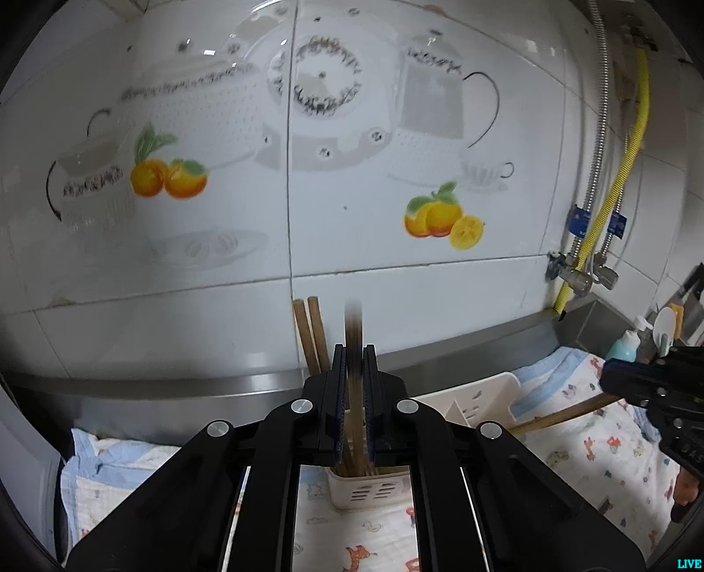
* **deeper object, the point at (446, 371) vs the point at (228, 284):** the point at (446, 371)
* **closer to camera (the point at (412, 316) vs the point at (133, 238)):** the point at (133, 238)
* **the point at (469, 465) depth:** 6 centimetres
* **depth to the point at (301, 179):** 19 centimetres
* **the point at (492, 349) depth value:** 34 centimetres
